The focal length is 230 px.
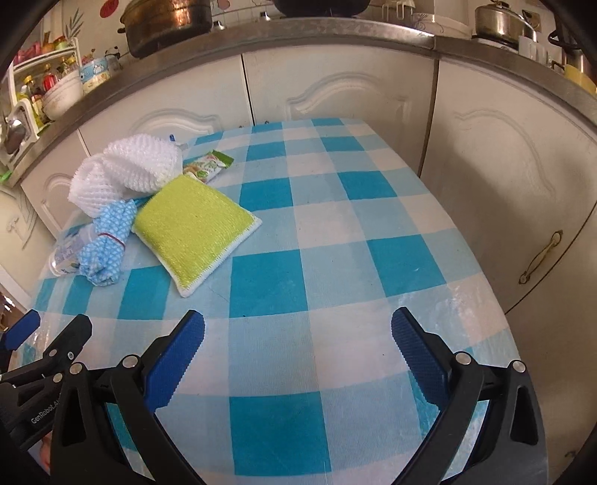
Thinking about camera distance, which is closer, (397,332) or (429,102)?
(397,332)

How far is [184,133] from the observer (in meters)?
0.386

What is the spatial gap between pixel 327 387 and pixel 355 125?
409 millimetres

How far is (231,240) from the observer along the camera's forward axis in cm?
18.5

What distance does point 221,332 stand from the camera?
0.472ft

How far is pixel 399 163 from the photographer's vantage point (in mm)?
275

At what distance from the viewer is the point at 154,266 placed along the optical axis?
7.26 inches

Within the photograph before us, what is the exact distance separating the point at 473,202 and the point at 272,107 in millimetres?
447

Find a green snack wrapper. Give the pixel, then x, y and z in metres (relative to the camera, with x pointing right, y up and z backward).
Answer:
[209,166], at (-0.113, 0.100, -0.258)

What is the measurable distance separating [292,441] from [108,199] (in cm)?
31.1

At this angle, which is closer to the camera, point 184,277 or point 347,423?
point 347,423

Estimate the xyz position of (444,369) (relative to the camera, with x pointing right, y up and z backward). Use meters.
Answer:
(0.049, -0.042, -0.059)

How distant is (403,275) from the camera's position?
0.165m

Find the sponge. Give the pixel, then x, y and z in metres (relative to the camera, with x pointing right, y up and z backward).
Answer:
[194, 228], at (-0.090, 0.016, -0.181)

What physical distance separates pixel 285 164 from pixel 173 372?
26.4cm

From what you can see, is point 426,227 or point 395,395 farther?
point 426,227

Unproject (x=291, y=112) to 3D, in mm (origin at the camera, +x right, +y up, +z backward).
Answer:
(-17, 268, -402)

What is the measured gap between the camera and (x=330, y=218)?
0.210 m

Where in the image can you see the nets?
(127, 172)

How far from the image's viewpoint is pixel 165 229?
7.14 inches
